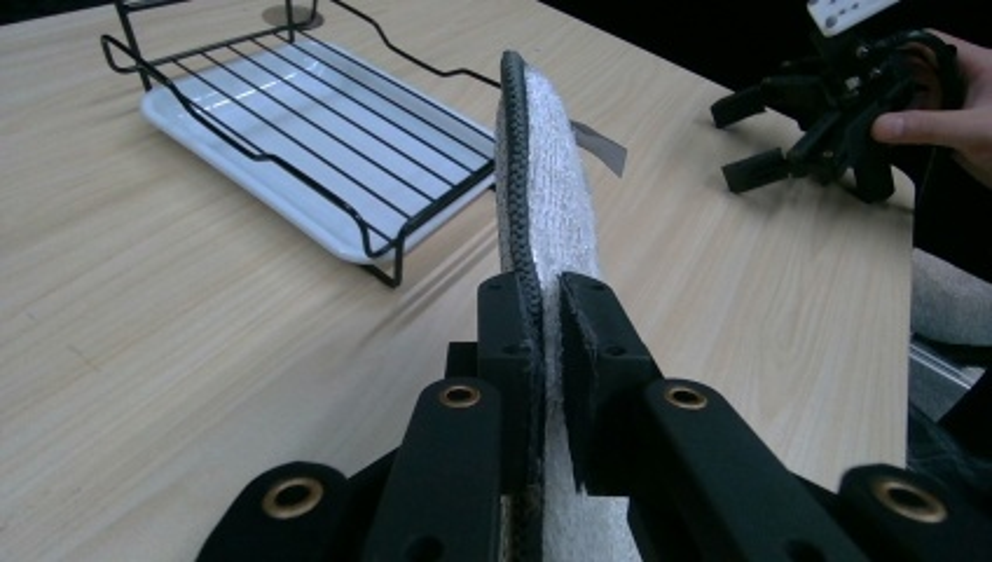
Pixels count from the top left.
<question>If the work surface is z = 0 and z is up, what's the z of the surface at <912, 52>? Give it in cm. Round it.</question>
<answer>11 cm</answer>
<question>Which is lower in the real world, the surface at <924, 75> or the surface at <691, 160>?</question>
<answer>the surface at <691, 160></answer>
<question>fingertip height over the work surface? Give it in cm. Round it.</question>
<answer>12 cm</answer>
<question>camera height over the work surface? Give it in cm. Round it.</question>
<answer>21 cm</answer>
